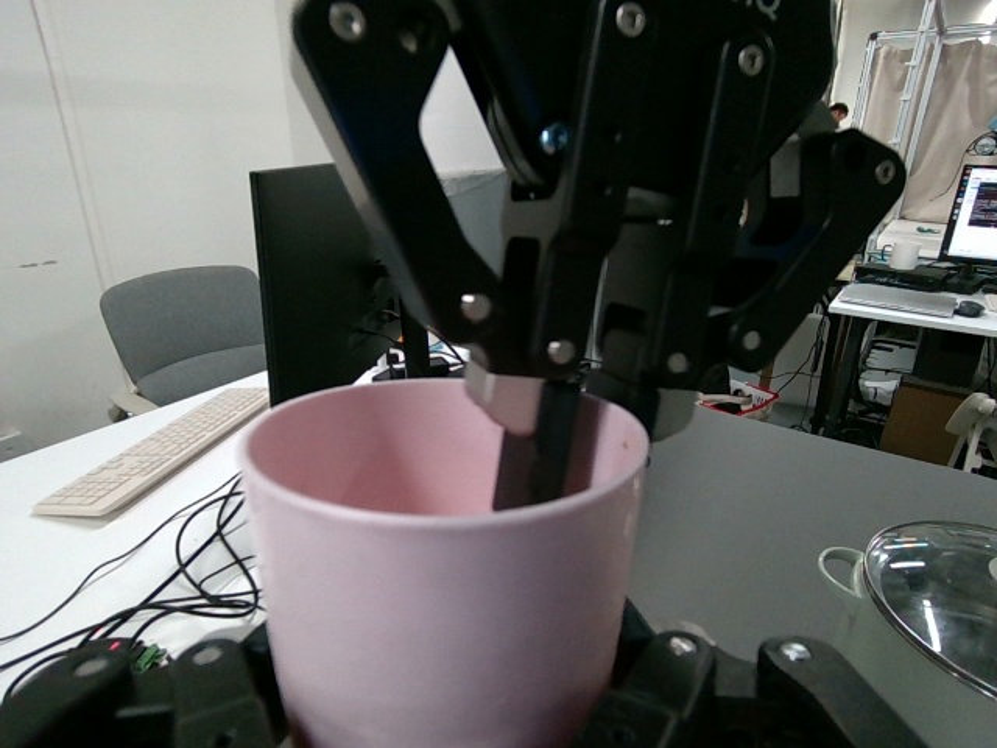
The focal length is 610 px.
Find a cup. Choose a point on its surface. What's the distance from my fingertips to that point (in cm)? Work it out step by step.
Where the fingertips would meet: pixel (465, 608), depth ~ 16.4 cm
Cup: pixel (433, 619), depth ~ 7.7 cm
Ahead = object depth - fingertip depth = 7.7 - 16.4 = -8.7 cm
Right of the fingertips ~ 0.1 cm
Down from the fingertips ~ -3.2 cm
Total distance = sqrt(ahead**2 + right**2 + down**2) = sqrt((-8.7)**2 + 0.1**2 + (-3.2)**2) = 9.3 cm
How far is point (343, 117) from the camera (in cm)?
9.6
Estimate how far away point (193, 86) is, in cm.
212.3
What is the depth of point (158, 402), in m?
1.589
